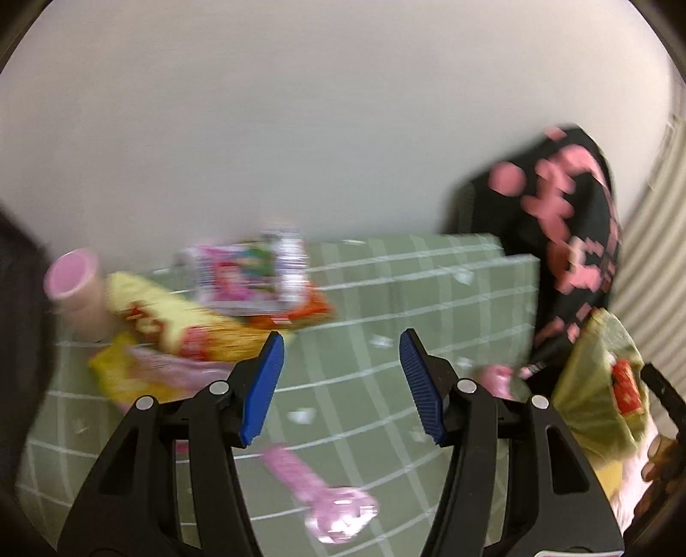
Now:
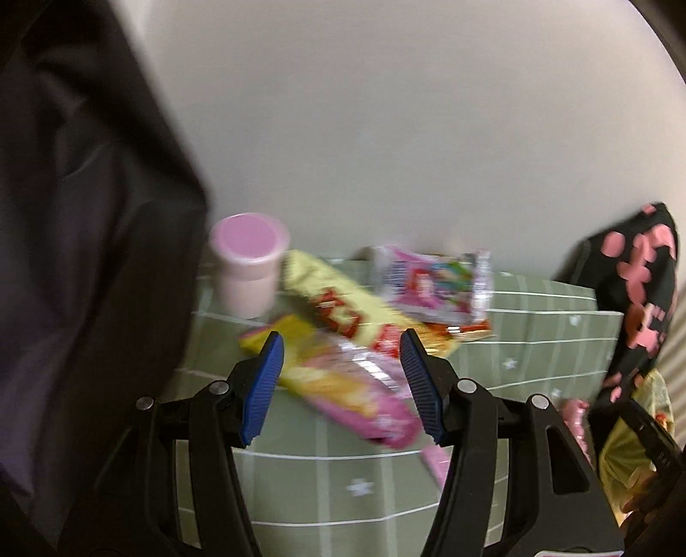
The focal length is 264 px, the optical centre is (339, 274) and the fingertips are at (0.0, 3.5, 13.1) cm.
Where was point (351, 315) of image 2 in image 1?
[155, 324]
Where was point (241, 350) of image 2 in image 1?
[88, 371]
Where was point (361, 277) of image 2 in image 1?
[176, 283]
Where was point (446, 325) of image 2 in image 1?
[266, 316]
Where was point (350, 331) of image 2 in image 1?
[156, 340]
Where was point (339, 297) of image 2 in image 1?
[143, 309]
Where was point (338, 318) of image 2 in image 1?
[143, 329]
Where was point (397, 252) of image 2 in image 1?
[207, 249]
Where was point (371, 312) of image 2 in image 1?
[174, 318]
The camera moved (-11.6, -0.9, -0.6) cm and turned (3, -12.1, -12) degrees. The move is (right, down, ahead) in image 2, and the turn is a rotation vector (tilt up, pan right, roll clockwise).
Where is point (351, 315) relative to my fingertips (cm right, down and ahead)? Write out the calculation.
Match in image 1: (155, 324)
Lens distortion: too large to triangulate
Depth ≈ 18.9 cm
Right of the camera = (x - centre x) · depth / focal length = (351 - 339) · 18.9 / 264 = 0.9 cm
Down from the camera = (y - centre y) · depth / focal length = (315 - 274) · 18.9 / 264 = 2.9 cm
From the fingertips = (right, down, depth) - fingertips = (0.9, 2.9, 18.9) - (0.0, 3.5, 13.1) = (0.9, -0.6, 5.8) cm
Would the fingertips close on that exact spot? no
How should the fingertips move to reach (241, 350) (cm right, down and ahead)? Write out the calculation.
Match in image 1: (88, 371)
Lens distortion: too large to triangulate
Depth ≈ 18.0 cm
Right of the camera ≈ -7.3 cm
Down from the camera ≈ 5.6 cm
From the fingertips = (right, down, depth) - fingertips = (-7.3, 5.6, 18.0) - (0.0, 3.5, 13.1) = (-7.3, 2.1, 4.9) cm
Would the fingertips close on that exact spot? no
